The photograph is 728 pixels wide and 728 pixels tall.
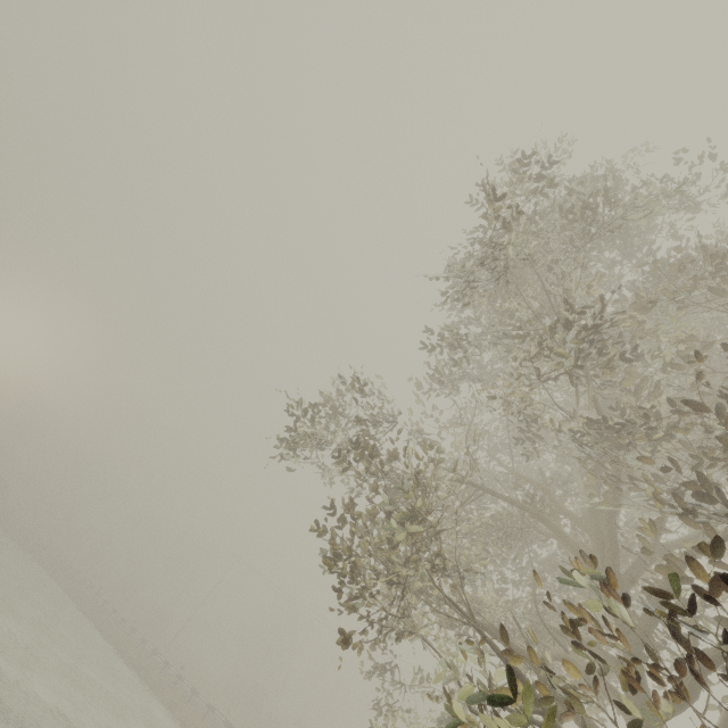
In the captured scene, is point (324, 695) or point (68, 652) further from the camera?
point (324, 695)

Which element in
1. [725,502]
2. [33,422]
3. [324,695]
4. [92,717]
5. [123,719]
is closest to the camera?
[725,502]

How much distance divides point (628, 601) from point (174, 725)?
29.8m

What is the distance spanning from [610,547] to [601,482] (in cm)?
179

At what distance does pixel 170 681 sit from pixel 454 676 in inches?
1288

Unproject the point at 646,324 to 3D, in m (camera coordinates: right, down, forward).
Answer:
(4.02, -0.56, 5.17)

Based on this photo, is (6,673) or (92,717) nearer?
(6,673)

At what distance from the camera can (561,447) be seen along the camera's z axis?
10281 millimetres

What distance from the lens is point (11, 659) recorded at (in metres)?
13.9

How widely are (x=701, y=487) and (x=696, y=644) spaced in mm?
3286

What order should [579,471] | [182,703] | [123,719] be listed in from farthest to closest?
[182,703], [123,719], [579,471]

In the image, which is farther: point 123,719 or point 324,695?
point 324,695

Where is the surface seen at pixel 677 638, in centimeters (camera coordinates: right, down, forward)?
(184, 161, 214)

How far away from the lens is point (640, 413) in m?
5.94

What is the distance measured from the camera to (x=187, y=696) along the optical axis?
2697 cm

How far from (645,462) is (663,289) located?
3082 millimetres

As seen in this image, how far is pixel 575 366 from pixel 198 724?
29.9 m

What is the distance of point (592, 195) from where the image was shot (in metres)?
5.95
